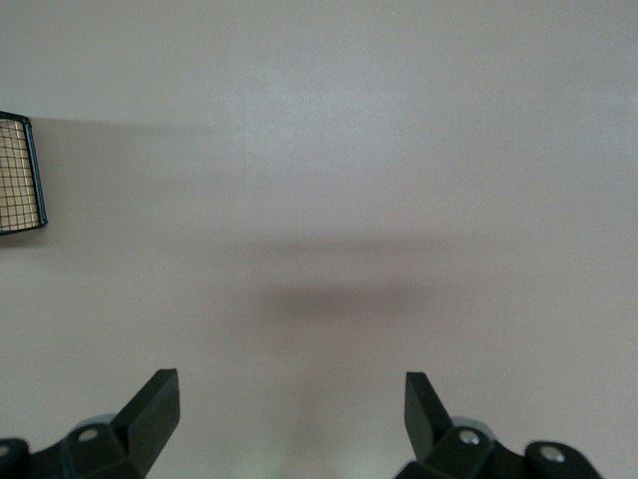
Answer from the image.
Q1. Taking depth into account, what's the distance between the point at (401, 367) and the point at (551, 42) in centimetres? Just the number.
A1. 51.5

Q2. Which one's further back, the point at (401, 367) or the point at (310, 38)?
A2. point at (401, 367)

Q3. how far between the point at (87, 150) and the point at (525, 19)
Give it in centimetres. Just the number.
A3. 63.6

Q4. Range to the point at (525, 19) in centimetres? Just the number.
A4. 51.5

